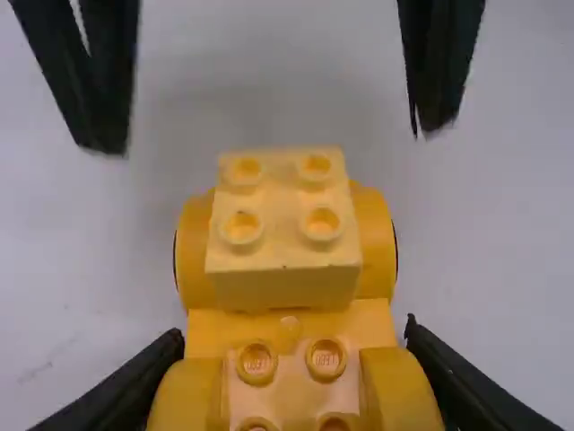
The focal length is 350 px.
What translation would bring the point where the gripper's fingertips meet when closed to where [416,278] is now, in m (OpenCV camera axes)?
(0.040, -0.015, 0.022)

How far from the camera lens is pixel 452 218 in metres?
0.13

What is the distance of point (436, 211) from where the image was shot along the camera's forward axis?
0.13 meters

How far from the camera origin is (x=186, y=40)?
0.20m

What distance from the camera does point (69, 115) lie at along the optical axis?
0.08 meters

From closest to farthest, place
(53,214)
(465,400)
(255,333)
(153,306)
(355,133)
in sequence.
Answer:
(465,400)
(255,333)
(153,306)
(53,214)
(355,133)

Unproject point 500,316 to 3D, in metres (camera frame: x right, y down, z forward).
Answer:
(0.065, 0.031, 0.109)

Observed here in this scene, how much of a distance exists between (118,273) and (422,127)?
105 mm

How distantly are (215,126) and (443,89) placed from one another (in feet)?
0.36

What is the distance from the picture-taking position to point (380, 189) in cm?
13.7

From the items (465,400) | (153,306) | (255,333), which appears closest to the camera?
(465,400)

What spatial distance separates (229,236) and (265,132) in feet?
0.31

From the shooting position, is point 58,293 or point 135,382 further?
point 58,293

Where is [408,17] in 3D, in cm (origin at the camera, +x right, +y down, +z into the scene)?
(3.0, -5.3, 9.2)

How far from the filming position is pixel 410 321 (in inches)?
3.58

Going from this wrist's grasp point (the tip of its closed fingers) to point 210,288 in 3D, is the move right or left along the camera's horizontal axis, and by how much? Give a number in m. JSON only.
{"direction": "left", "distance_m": 0.021}

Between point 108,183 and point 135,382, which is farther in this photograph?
point 108,183

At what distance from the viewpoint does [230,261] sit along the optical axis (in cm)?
7.0

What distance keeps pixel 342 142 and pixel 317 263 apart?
9.4 centimetres

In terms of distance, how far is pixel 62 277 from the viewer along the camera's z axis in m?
0.12

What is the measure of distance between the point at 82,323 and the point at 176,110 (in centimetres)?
10.2

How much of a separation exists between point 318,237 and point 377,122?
0.11 metres

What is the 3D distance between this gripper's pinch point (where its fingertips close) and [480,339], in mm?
57

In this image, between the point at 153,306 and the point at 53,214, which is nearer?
the point at 153,306

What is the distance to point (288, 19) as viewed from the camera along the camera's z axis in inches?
8.34

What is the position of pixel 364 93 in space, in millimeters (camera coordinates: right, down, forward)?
(34, -61, 171)

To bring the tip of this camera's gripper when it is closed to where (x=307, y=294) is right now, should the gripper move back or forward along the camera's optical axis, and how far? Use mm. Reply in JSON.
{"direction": "back", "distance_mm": 18}
